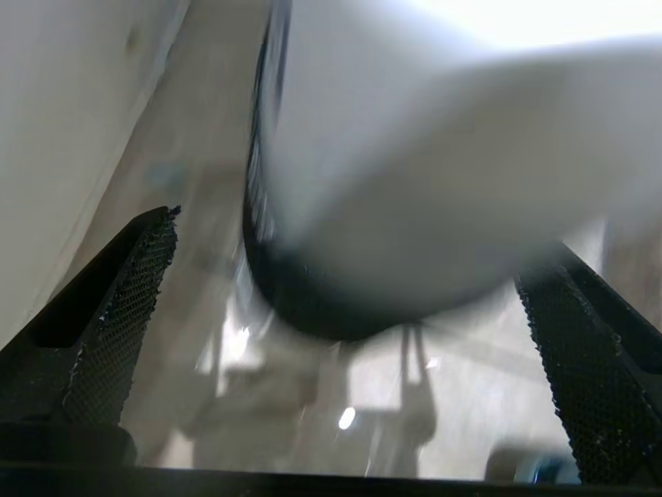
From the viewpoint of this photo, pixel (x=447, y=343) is 0.241m away.
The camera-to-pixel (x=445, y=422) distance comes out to 0.232m.
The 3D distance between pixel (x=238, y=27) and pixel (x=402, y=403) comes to 0.249m.
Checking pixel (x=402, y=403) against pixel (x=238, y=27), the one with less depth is pixel (x=402, y=403).
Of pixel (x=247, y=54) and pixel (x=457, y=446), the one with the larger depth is pixel (x=247, y=54).
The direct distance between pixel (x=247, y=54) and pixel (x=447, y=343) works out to 0.213m.
